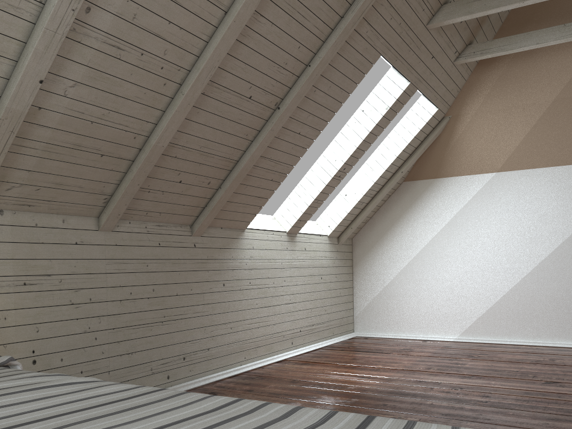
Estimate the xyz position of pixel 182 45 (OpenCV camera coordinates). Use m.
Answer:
(-0.36, -0.59, 1.98)

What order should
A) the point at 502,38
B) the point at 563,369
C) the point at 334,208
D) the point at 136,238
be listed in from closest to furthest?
1. the point at 136,238
2. the point at 563,369
3. the point at 502,38
4. the point at 334,208

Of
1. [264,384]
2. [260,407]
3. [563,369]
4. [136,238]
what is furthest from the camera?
[563,369]

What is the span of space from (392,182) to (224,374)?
80.9 inches

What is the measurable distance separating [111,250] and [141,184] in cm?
33

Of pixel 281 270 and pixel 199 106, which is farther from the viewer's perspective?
pixel 281 270

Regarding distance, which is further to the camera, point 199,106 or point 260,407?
point 199,106

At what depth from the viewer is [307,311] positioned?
12.6ft

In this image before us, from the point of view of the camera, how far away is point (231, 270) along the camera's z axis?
3075 mm

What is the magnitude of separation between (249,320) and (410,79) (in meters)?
1.73

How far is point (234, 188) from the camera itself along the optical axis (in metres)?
2.75

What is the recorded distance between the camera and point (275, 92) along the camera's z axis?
250cm

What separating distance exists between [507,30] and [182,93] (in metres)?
2.41

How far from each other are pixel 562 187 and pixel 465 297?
1.05 metres

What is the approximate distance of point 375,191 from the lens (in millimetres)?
4176

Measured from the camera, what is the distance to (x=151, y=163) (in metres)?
2.22

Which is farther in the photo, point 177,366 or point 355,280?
point 355,280

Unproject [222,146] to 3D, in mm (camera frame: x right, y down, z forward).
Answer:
(-292, -311, 2521)

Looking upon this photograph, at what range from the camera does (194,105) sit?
2.22 m

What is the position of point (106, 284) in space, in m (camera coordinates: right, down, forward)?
(-0.78, 0.31, 2.30)

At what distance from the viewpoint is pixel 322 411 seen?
1.99ft

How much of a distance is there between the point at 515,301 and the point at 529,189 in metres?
0.83

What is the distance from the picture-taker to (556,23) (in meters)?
3.40
